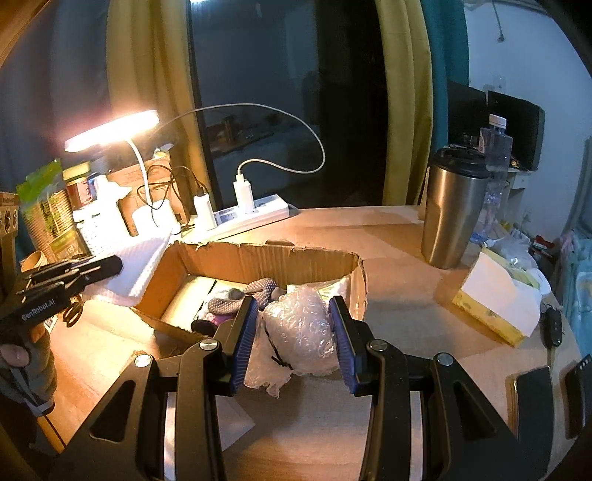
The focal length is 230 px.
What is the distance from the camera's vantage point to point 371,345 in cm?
7.7

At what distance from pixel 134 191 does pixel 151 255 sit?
13.30 inches

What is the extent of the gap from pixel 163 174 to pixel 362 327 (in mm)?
481

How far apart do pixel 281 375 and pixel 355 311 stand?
121 millimetres

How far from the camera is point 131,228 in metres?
0.45

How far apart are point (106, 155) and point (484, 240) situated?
3.047ft

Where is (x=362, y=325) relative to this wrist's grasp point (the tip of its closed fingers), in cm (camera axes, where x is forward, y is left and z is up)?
(-3.6, -3.0, -0.1)

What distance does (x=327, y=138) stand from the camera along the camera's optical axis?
82.9 cm

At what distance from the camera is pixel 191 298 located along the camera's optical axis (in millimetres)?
299

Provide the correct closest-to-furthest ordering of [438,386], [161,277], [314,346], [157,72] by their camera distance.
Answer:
[438,386] → [314,346] → [161,277] → [157,72]

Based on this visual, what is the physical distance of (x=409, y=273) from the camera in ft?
0.98

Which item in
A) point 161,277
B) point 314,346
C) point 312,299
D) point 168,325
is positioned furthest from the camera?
point 161,277

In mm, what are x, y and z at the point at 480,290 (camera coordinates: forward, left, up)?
(195, -220, -57)

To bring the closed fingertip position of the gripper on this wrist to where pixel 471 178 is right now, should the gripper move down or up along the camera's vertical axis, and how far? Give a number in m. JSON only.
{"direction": "up", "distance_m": 0.112}

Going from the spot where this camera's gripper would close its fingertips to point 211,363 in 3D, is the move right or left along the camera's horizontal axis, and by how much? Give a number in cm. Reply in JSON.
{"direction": "left", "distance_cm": 3.1}

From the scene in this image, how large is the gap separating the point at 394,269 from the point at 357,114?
0.74 m

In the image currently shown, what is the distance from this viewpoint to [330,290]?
236 mm

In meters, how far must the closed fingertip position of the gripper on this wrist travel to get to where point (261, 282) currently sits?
0.15

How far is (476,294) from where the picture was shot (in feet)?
0.64

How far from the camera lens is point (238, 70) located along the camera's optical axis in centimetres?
61.0

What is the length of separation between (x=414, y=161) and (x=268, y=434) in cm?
95.6

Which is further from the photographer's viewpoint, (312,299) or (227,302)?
(227,302)

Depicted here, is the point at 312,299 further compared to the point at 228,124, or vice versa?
the point at 228,124

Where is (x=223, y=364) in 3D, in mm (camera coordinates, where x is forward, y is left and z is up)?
(72, 25, -45)

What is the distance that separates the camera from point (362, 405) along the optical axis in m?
0.17

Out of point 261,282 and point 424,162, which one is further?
point 424,162

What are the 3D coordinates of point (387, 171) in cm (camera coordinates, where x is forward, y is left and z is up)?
(81.9, -37.6, 27.7)
